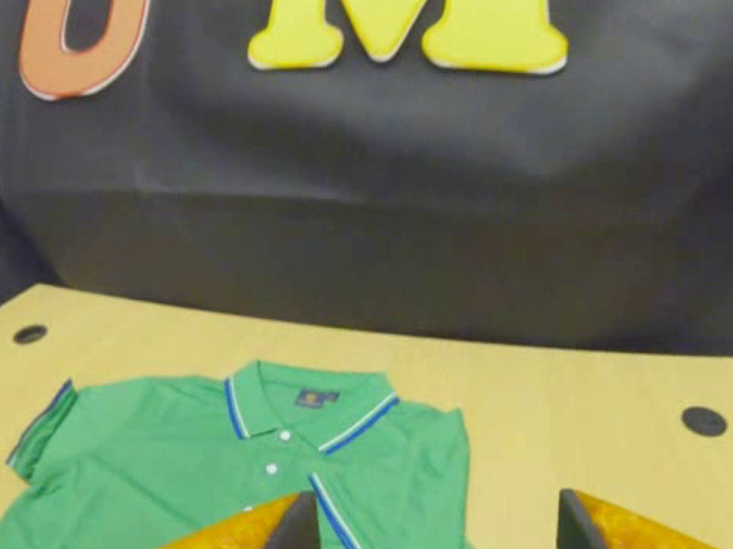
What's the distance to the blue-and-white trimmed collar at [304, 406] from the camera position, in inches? 18.9 in.
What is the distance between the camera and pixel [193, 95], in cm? 56.3 cm.
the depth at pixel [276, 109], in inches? 21.5 in.
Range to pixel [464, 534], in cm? 31.8 cm.
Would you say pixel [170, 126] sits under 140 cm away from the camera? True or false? True.
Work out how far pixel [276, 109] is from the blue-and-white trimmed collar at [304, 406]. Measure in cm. 37.1 cm.
